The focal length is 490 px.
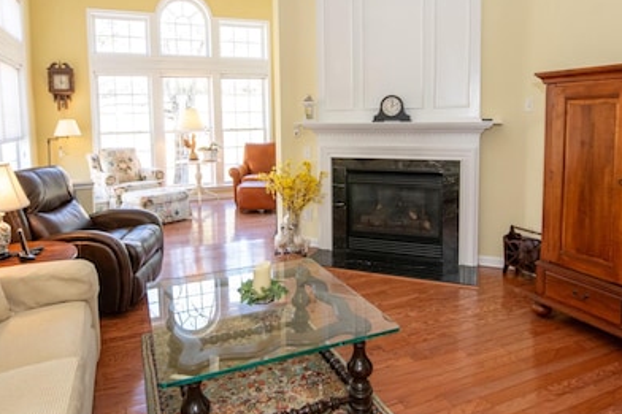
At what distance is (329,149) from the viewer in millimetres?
4549

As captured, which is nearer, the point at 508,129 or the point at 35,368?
the point at 35,368

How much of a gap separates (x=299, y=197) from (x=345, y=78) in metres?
1.18

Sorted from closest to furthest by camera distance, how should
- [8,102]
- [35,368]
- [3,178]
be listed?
[35,368], [3,178], [8,102]

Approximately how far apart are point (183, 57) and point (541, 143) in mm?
5751

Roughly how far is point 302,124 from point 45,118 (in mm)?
4527

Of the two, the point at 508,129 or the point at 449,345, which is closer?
the point at 449,345

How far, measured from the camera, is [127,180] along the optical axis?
6.70 meters

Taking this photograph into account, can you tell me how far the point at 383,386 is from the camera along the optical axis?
251cm

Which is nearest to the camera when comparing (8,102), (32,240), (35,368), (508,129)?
(35,368)

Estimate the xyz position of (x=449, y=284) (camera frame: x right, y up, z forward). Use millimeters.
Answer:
(1105, -605, 3898)

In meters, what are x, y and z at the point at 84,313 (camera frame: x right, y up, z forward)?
(-1.09, -0.51, 2.42)

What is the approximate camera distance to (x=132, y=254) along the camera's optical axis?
3513 millimetres

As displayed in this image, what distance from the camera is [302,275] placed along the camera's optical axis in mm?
2948

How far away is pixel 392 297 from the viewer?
368cm

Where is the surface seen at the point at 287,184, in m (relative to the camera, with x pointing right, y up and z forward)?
(-0.21, 0.22, 4.44)

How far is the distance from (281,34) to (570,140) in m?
2.79

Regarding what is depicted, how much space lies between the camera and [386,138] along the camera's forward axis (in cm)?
428

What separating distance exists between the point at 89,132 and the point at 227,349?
6.22 metres

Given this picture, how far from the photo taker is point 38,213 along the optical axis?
11.5 feet

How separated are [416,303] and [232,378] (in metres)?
1.50

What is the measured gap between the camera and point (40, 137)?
7013mm
